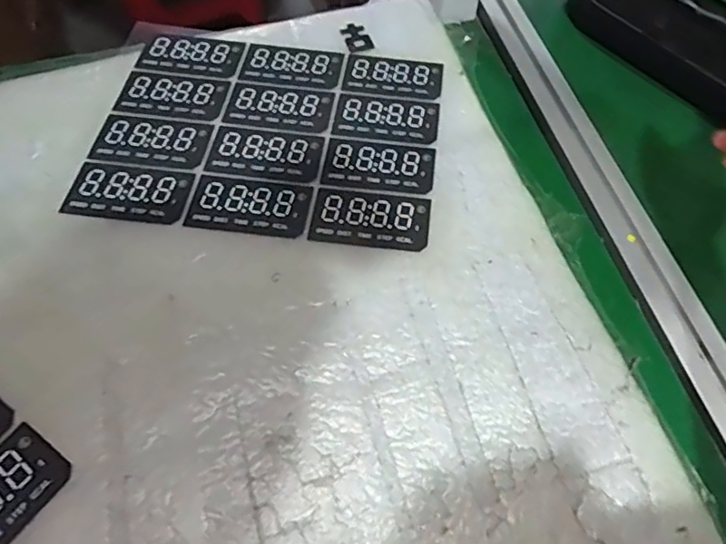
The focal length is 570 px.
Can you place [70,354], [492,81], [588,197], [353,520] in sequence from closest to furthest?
1. [353,520]
2. [70,354]
3. [588,197]
4. [492,81]

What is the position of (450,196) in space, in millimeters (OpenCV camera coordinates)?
(73, -64, 453)

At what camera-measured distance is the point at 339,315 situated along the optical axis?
414mm

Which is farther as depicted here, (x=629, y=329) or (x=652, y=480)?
(x=629, y=329)

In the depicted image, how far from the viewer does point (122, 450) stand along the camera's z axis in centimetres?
37.6

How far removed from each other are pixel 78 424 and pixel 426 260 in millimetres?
250

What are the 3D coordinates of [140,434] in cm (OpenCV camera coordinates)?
(-13.5, 9.7, 38.0)

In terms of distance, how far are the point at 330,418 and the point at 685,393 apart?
24.5cm

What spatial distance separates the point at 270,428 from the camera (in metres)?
0.381

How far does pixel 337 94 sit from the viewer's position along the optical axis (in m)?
0.504

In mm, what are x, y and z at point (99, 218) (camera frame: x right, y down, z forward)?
(-198, -44, 448)

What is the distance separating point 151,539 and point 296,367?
4.80 inches

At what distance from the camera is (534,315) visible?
40.7 cm

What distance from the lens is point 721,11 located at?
0.568 meters

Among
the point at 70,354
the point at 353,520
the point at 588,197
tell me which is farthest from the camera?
the point at 588,197

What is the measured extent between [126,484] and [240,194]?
21.0 centimetres

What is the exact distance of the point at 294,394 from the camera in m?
0.389

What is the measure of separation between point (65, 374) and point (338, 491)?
0.632 feet

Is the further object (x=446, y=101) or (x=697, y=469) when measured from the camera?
(x=446, y=101)

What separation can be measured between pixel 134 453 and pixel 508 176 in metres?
0.333

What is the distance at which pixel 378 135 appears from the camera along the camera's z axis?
481 mm

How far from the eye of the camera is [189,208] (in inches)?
17.79
